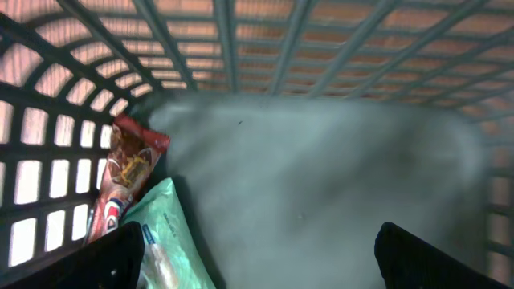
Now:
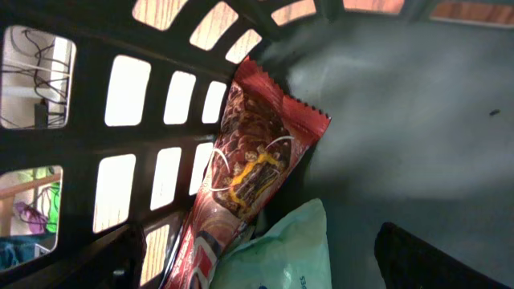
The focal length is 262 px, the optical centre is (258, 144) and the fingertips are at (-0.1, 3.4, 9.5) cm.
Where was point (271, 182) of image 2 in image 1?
[143, 172]
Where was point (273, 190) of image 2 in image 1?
[145, 177]
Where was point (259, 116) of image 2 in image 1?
[131, 140]
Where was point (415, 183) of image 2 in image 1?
[217, 160]
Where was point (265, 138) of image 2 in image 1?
[136, 150]
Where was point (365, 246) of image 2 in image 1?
[199, 199]
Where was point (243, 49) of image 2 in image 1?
[118, 109]
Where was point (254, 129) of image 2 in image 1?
[129, 147]
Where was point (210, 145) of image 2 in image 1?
[104, 159]
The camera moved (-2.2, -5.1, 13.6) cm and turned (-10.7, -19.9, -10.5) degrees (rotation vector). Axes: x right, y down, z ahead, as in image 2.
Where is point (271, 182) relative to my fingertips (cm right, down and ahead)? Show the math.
Match in image 1: (143, 172)
Lens distortion: small
Without the rotation = (143, 172) rotated by (10.7, 19.9, 10.5) degrees = (242, 111)
Parallax in y = 111 - 182 = -71 px
Pixels from centre = 111 - 144 = -33 px
Depth = (focal length * move down - pixels from centre * move ahead) / parallax = (262 * (-5.1) - (-33) * 13.6) / (-71) = (-1336.2 - (-448.8)) / (-71) = -887.4 / (-71) = 12.5 cm
Right of the camera = (x - centre x) * depth / focal length = (271 - 258) * 12.5 / 262 = 0.6 cm
Down from the camera = (y - centre y) * depth / focal length = (182 - 144) * 12.5 / 262 = 1.8 cm
Offset = (right, down, depth) - fingertips = (0.6, 1.8, 12.5) - (-0.1, 3.4, 9.5) = (0.7, -1.6, 3.0) cm
Would closing now pinch that exact spot? no
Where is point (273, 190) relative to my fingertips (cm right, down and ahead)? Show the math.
Match in image 1: (145, 177)
Lens distortion: small
Without the rotation = (145, 177) rotated by (10.7, 19.9, 10.5) degrees = (243, 116)
Parallax in y = 116 - 190 = -74 px
Pixels from centre = 116 - 144 = -28 px
Depth = (focal length * move down - pixels from centre * move ahead) / parallax = (262 * (-5.1) - (-28) * 13.6) / (-74) = (-1336.2 - (-380.8)) / (-74) = -955.4 / (-74) = 12.9 cm
Right of the camera = (x - centre x) * depth / focal length = (273 - 258) * 12.9 / 262 = 0.7 cm
Down from the camera = (y - centre y) * depth / focal length = (190 - 144) * 12.9 / 262 = 2.3 cm
Offset = (right, down, depth) - fingertips = (0.7, 2.3, 12.9) - (-0.1, 3.4, 9.5) = (0.8, -1.1, 3.4) cm
Would closing now pinch that exact spot? no
